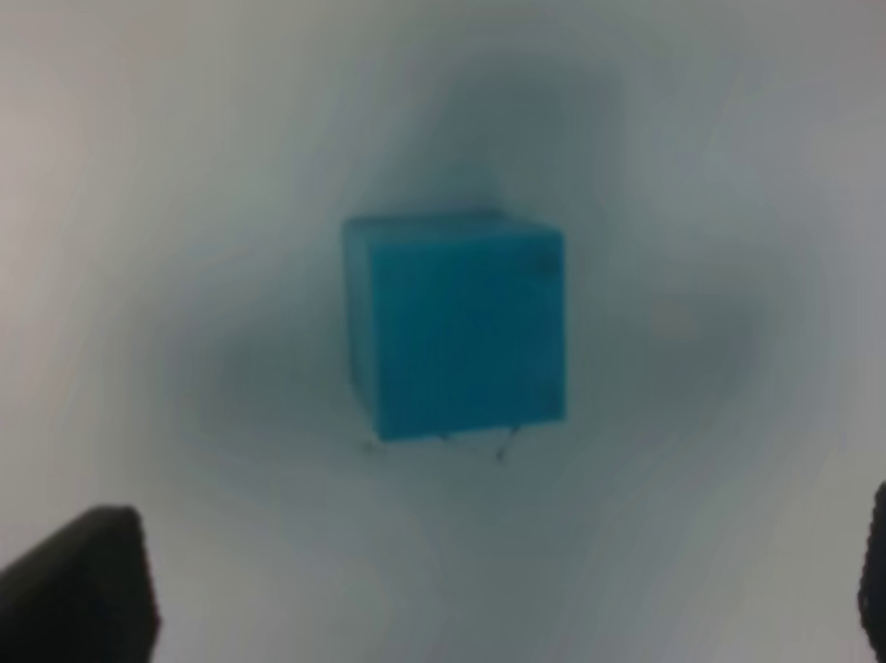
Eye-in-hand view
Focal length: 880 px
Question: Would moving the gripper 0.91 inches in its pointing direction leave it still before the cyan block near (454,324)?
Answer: yes

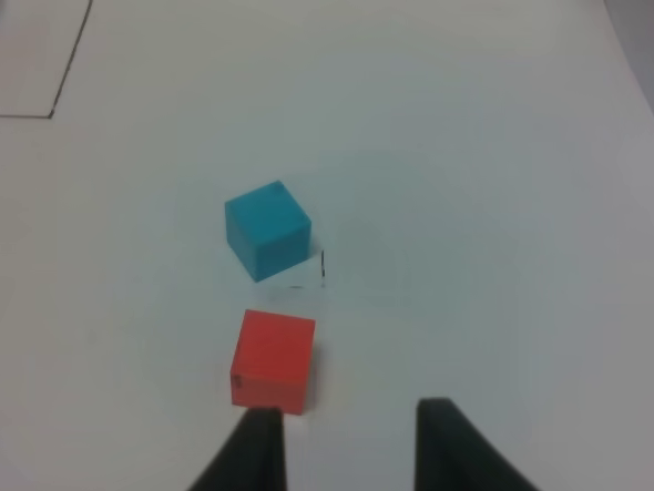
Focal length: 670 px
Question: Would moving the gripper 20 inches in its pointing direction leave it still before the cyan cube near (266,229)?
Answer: no

